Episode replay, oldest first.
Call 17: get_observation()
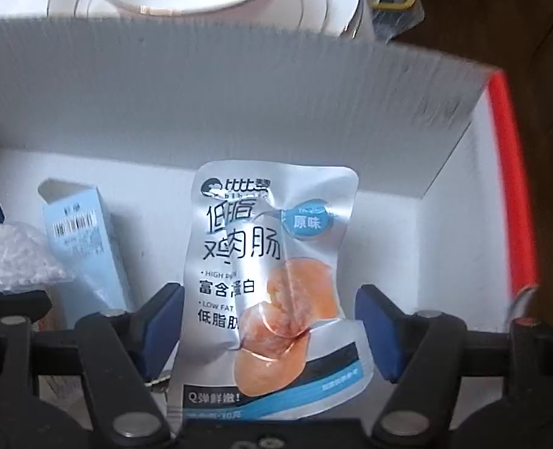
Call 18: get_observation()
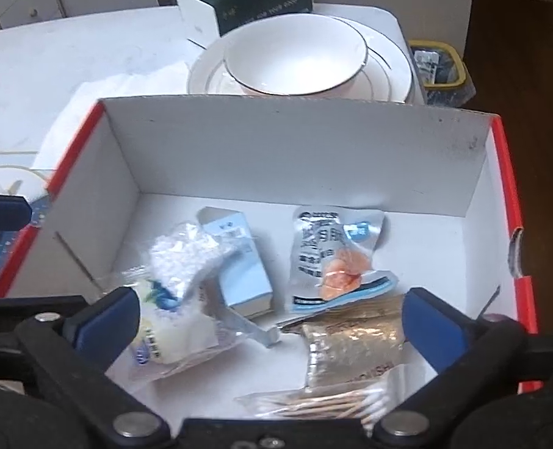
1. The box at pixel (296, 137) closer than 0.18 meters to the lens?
no
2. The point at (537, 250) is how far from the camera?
1.131 meters
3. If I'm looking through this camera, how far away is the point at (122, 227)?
0.356 meters
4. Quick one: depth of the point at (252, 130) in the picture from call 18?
0.306 meters
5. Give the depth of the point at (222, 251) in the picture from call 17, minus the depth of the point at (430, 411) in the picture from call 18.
0.095 meters
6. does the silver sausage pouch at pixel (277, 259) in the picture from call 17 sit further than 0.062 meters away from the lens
yes
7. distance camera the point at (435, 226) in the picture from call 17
0.217 meters
